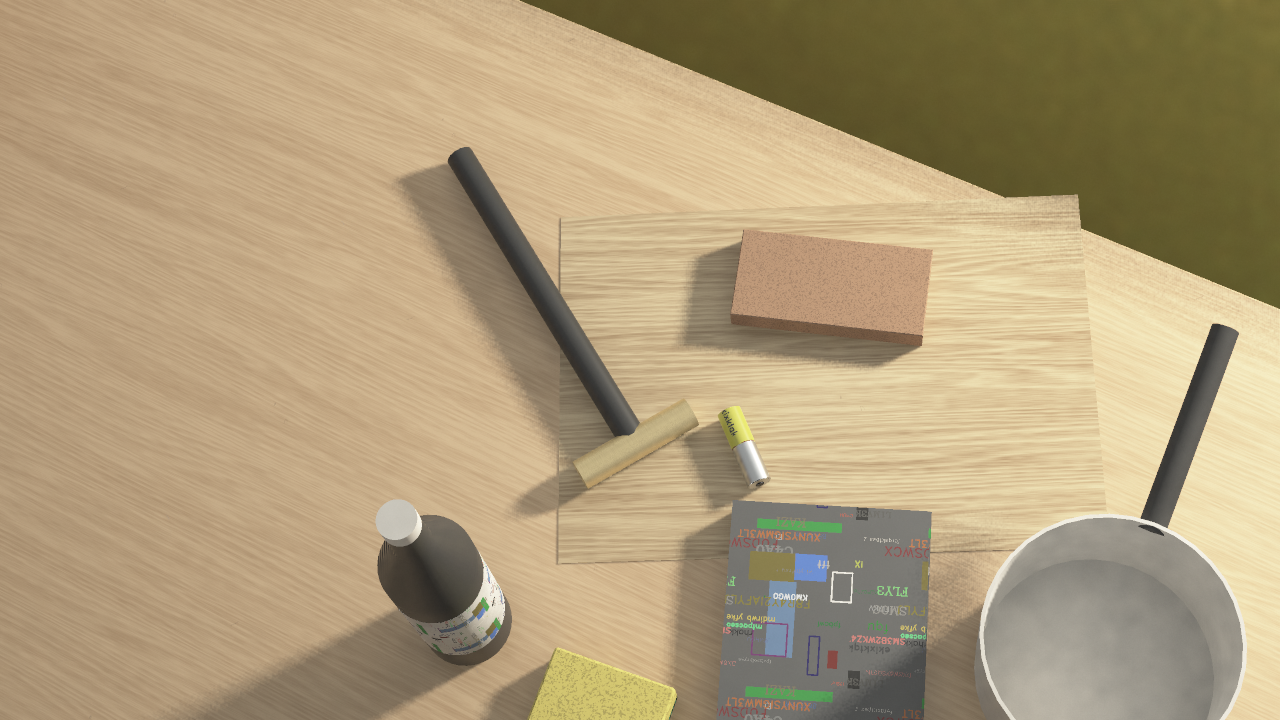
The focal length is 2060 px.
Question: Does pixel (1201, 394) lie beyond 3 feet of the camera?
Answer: Yes.

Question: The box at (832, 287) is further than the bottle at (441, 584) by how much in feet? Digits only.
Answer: 0.8

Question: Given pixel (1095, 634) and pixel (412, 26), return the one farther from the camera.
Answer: pixel (412, 26)

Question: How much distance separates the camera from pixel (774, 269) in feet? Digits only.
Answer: 5.9

